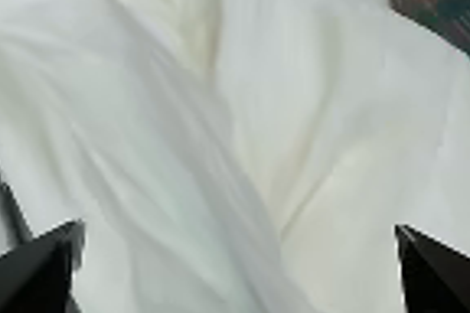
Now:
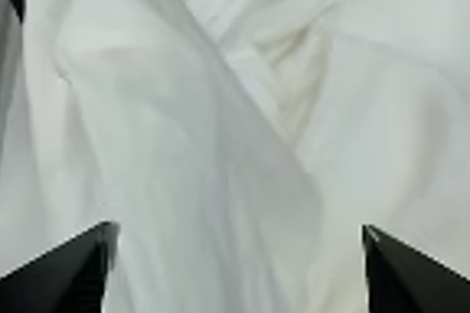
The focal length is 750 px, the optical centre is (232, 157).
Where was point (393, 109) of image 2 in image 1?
[291, 23]
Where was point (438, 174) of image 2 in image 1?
[342, 73]
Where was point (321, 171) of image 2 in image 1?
[240, 92]
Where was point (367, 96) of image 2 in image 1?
[265, 16]
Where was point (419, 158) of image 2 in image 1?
[323, 63]
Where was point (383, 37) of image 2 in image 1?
out of view
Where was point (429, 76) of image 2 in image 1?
out of view
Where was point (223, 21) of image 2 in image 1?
out of view
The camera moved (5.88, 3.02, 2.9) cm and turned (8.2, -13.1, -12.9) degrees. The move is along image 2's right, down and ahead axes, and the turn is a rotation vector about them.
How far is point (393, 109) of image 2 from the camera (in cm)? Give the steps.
Same point in image 1: (291, 23)
Lens distortion: small
Without the rotation = (291, 23) rotated by (-8.2, 13.1, 12.9) degrees = (484, 164)
Parallax in x = 484 - 393 = 91 px
Pixels from centre = 484 - 232 = 252 px
Depth = (focal length * move right - pixels from centre * move ahead) / parallax = (750 * 5.88 - 252 * 2.9) / 91 = (4410 - 730.8) / 91 = 3679.2 / 91 = 40.4 cm
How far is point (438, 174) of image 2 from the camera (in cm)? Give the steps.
Same point in image 1: (342, 73)
Lens distortion: small
Without the rotation = (342, 73) rotated by (-8.2, 13.1, 12.9) degrees = (530, 227)
Parallax in x = 530 - 438 = 92 px
Pixels from centre = 530 - 232 = 298 px
Depth = (focal length * move right - pixels from centre * move ahead) / parallax = (750 * 5.88 - 298 * 2.9) / 92 = (4410 - 864.2) / 92 = 3545.8 / 92 = 38.5 cm
